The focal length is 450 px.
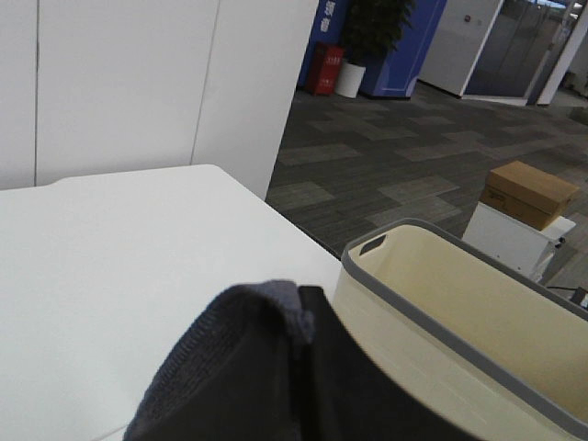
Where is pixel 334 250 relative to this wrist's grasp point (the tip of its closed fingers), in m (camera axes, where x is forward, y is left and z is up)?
(2.267, -0.225, -0.232)

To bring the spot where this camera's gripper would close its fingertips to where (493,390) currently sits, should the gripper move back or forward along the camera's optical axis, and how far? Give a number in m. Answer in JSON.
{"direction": "forward", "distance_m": 0.382}

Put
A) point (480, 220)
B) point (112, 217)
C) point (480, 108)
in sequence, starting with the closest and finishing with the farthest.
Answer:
point (112, 217), point (480, 220), point (480, 108)

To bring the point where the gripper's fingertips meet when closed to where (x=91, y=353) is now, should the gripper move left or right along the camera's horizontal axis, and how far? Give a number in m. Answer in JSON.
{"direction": "left", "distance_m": 0.272}

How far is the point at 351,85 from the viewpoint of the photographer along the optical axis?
549.3cm

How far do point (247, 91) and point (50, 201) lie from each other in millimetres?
614

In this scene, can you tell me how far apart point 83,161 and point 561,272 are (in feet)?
9.594

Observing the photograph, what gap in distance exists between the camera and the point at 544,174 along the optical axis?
84.44 inches

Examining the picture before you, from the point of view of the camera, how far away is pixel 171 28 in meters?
1.031

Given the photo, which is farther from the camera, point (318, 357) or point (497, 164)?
point (497, 164)

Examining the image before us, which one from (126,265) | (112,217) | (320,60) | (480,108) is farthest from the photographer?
(480,108)

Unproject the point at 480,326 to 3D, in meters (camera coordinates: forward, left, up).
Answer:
(0.738, -0.303, -0.204)

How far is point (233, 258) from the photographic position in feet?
2.937

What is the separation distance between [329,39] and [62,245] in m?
5.014

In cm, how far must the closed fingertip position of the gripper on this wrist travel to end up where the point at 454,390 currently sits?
49.5

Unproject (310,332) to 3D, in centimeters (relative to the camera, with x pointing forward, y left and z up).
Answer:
(9.2, -0.4, -2.7)

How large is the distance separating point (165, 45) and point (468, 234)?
64.30 inches

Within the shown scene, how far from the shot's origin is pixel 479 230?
6.839 feet

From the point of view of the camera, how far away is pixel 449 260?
756 millimetres

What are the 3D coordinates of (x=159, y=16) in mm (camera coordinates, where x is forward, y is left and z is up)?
(997, 290, 402)

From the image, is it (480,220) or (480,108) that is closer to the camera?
(480,220)

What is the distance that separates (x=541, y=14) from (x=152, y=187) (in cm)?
729.9

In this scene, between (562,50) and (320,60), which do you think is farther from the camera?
(562,50)

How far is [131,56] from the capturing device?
0.996m

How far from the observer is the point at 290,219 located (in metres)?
2.559

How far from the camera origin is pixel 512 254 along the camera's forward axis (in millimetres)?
2000

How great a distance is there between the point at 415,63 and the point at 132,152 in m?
5.459
